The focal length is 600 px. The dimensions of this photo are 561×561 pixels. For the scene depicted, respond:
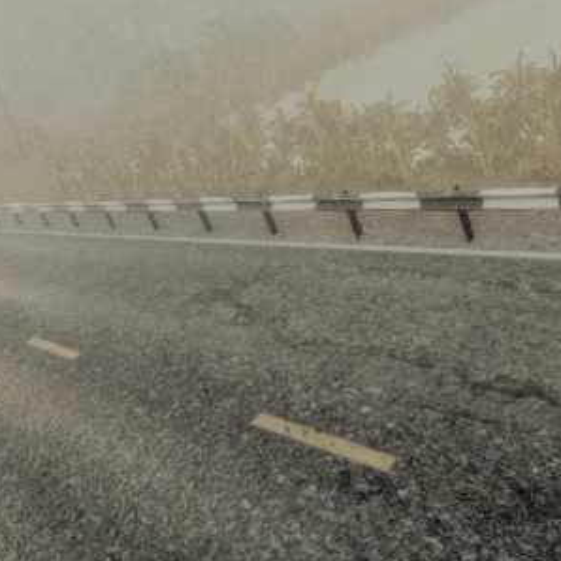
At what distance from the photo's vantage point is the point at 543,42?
19116 millimetres

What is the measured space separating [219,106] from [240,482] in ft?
64.6

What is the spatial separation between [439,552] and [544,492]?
94 centimetres

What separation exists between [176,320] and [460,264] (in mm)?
4370

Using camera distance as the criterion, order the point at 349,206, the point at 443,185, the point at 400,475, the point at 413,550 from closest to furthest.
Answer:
the point at 413,550, the point at 400,475, the point at 349,206, the point at 443,185

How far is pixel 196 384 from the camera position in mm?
7969

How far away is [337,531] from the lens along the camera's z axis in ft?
18.0

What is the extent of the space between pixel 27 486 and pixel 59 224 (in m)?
12.1

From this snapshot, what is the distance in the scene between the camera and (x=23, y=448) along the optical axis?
824cm

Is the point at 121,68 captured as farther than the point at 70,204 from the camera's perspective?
Yes

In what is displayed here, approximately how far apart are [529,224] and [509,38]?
1542cm

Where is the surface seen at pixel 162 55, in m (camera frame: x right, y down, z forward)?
(-5.92, -11.30, 28.43)

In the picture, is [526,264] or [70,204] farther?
[70,204]

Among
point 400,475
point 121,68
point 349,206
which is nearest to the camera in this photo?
point 400,475

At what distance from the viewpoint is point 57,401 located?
350 inches

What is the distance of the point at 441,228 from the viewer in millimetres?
9625

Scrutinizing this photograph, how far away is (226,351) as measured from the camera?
8.39 metres

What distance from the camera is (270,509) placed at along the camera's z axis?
593 cm

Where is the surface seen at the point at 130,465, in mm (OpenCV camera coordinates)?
(-1692, 1993, 7153)

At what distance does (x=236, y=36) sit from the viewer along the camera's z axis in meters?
30.4

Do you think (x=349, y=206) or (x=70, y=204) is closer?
(x=349, y=206)

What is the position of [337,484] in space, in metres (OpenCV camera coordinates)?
(0.50, 1.77, 5.86)
